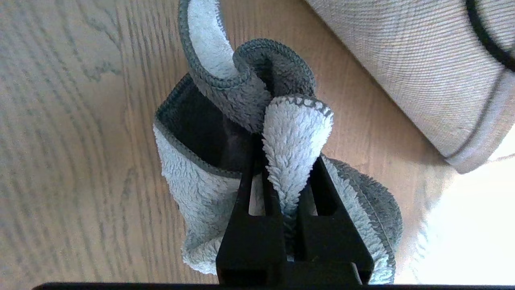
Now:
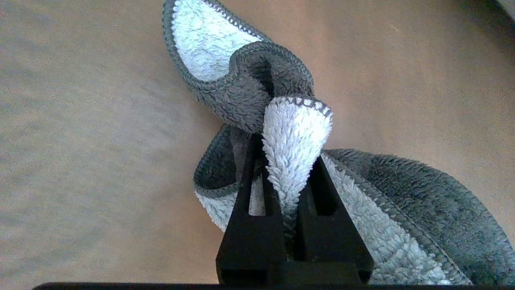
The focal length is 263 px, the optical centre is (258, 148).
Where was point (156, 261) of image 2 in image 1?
out of view
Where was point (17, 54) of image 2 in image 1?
out of view
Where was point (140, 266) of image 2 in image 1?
out of view
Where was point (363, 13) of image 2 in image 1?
out of view
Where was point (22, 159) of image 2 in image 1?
out of view
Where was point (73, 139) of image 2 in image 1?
out of view
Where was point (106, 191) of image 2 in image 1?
out of view
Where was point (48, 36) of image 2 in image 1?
out of view
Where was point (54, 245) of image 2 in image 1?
out of view
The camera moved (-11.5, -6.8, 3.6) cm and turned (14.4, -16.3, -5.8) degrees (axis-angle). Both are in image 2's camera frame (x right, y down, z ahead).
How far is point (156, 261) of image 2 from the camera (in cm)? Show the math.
Match in image 1: out of view, so can't triangulate
Depth by eye: about 14.5 cm
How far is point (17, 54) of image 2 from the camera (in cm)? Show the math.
Match in image 1: out of view, so can't triangulate
Depth by eye: about 13.5 cm
